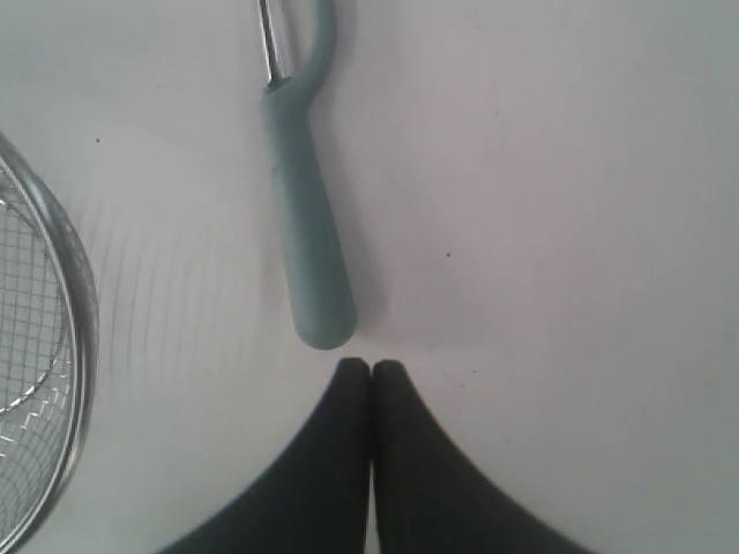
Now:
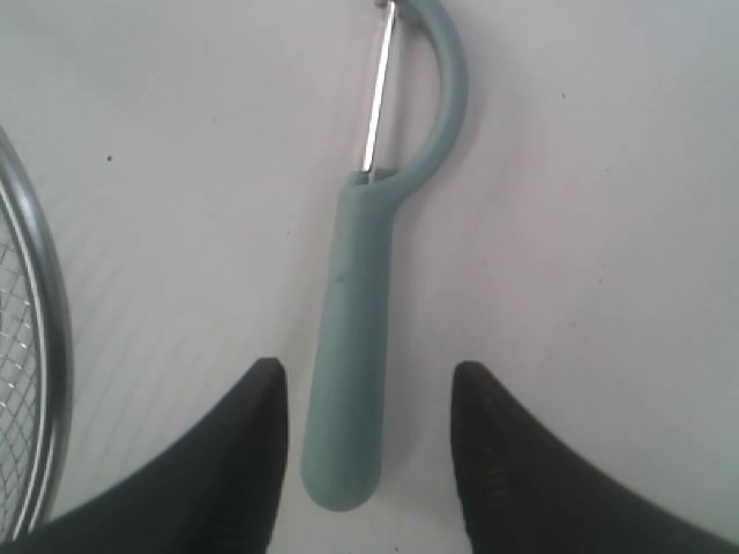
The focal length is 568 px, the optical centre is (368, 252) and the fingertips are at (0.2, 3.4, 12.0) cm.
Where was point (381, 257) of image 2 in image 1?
[305, 145]
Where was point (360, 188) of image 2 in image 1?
[272, 95]
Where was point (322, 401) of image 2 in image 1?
[292, 268]
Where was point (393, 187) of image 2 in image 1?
[296, 86]
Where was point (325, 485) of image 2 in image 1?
[313, 330]
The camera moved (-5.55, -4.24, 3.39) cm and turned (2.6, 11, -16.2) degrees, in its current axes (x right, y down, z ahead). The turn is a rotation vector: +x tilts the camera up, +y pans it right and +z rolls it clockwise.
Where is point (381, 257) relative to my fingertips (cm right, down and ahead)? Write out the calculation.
Match in image 1: (305, 145)
Lens distortion: small
Corrected for the turn = (305, 145) rotated by (-2.6, -11, 16.2) degrees = (224, 139)
Shift in x = 224 - 381 = -157 px
Pixels from centre = 224 - 368 = -144 px
Depth = (focal length * move right - pixels from centre * move ahead) / shift = (568 * (-5.55) - (-144) * 3.39) / (-157) = (-3152.4 - (-488.16)) / (-157) = -2664.24 / (-157) = 17.0 cm
Right of the camera = (x - centre x) * depth / focal length = (381 - 368) * 17.0 / 568 = 0.4 cm
Down from the camera = (y - centre y) * depth / focal length = (257 - 252) * 17.0 / 568 = 0.1 cm
From the fingertips = (right, down, depth) - fingertips = (0.4, 0.1, 17.0) - (0.2, 3.4, 12.0) = (0.2, -3.3, 5.0) cm
Between the fingers? no
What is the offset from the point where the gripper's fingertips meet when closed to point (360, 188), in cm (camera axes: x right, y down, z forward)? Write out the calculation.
Match in image 1: (272, 95)
Lens distortion: small
Corrected for the turn = (272, 95) rotated by (-2.6, -11, 16.2) degrees = (205, 79)
Shift in x = 205 - 360 = -155 px
Pixels from centre = 205 - 368 = -163 px
Depth = (focal length * move right - pixels from centre * move ahead) / shift = (568 * (-5.55) - (-163) * 3.39) / (-155) = (-3152.4 - (-552.57)) / (-155) = -2599.83 / (-155) = 16.8 cm
Right of the camera = (x - centre x) * depth / focal length = (360 - 368) * 16.8 / 568 = -0.2 cm
Down from the camera = (y - centre y) * depth / focal length = (188 - 252) * 16.8 / 568 = -1.9 cm
From the fingertips = (right, down, depth) - fingertips = (-0.2, -1.9, 16.8) - (0.2, 3.4, 12.0) = (-0.4, -5.3, 4.8) cm
Between the fingers? no
